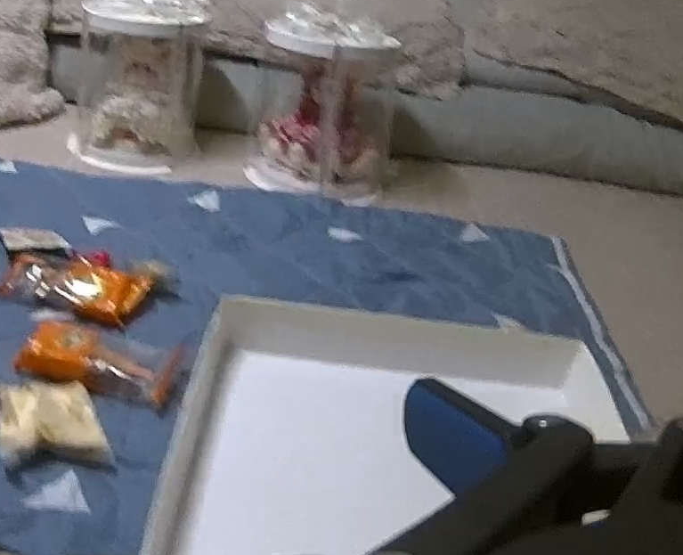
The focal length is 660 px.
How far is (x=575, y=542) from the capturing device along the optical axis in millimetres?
64

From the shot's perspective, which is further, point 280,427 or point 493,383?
point 493,383

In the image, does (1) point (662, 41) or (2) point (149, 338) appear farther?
(1) point (662, 41)

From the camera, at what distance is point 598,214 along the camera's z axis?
1027 millimetres

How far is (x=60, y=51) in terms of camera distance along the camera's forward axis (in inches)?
38.46

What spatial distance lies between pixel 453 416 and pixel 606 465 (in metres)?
0.035

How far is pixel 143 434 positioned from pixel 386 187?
0.615 m

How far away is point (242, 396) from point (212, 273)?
0.585ft

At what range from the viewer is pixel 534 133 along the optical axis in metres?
1.110

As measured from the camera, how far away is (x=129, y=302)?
57.0cm

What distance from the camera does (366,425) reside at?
0.511 m

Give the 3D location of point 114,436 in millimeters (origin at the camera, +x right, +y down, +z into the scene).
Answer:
(-160, 118, 449)

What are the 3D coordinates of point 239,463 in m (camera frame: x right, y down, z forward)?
(-0.068, 0.132, 0.451)

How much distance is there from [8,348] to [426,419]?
478 millimetres

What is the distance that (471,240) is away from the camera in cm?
80.7

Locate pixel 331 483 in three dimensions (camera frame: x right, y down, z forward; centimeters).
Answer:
(-0.3, 14.5, 45.3)

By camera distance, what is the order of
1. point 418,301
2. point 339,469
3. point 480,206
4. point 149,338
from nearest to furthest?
point 339,469, point 149,338, point 418,301, point 480,206

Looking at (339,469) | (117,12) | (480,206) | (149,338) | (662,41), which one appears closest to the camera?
(339,469)

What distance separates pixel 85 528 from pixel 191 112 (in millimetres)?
684

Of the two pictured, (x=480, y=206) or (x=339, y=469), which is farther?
(x=480, y=206)

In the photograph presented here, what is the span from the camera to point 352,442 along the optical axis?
19.34 inches

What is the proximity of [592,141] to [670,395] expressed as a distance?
0.619 metres

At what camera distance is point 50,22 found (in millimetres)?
952
